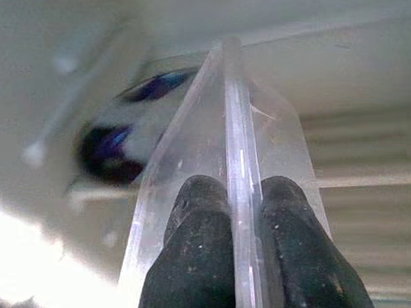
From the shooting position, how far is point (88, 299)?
0.325m

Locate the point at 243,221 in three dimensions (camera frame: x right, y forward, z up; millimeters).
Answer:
(8, 74, -15)

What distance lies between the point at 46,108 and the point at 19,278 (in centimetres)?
13.7

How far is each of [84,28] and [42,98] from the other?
0.093 m

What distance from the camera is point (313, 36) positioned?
0.382 m

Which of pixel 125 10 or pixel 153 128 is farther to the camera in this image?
pixel 125 10

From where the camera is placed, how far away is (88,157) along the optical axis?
0.967ft

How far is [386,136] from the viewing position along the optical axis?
41.9cm

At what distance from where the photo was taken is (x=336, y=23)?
0.369m

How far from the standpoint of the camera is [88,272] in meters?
0.326

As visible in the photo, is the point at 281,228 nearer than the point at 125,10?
Yes

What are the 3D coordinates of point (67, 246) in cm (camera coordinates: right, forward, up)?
(-12.2, 30.4, -8.1)

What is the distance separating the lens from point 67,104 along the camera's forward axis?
12.34 inches

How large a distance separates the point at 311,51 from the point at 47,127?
28.3 cm

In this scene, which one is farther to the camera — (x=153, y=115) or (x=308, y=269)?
(x=153, y=115)

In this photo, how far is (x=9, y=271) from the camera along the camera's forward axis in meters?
0.252

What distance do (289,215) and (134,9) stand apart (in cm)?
40.6
